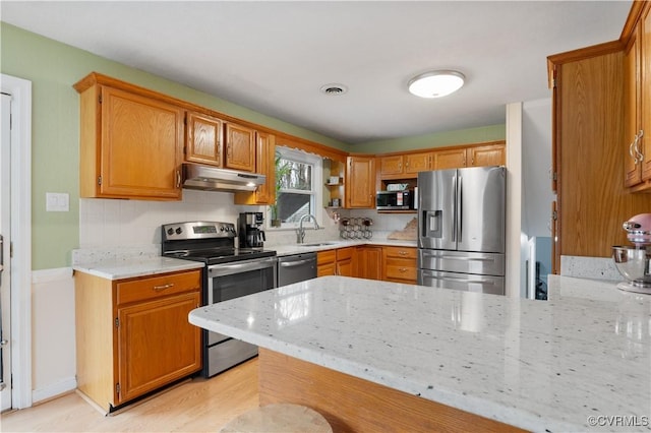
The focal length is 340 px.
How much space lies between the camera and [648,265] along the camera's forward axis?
1.59 meters

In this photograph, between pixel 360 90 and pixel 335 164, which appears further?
pixel 335 164

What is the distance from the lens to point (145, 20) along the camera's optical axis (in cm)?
203

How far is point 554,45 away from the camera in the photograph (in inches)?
89.7

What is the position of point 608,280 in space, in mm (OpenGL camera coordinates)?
(1498, -336, -1816)

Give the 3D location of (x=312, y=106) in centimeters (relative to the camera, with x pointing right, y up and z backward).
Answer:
(-13, 115, -359)

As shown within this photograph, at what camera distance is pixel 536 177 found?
3.71m

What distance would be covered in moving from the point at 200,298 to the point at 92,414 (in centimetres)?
90

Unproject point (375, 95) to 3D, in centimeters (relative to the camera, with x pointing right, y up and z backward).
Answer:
(48, 115, -325)

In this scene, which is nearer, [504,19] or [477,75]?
[504,19]

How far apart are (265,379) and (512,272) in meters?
3.14

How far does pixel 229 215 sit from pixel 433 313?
2758 mm

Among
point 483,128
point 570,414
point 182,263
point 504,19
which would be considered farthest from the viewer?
point 483,128

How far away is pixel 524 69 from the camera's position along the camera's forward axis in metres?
2.66

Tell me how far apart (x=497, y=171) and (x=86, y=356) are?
385 cm

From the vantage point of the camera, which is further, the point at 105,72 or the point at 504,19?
the point at 105,72

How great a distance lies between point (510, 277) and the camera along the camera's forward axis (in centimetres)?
351

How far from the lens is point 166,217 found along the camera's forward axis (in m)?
2.91

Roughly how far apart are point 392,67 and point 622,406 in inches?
101

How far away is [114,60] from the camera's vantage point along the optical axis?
2.54 metres

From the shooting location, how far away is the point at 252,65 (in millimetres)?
2619

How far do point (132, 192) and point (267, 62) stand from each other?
4.45 ft

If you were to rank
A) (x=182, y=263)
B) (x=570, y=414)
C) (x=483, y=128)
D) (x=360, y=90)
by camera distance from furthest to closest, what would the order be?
(x=483, y=128), (x=360, y=90), (x=182, y=263), (x=570, y=414)
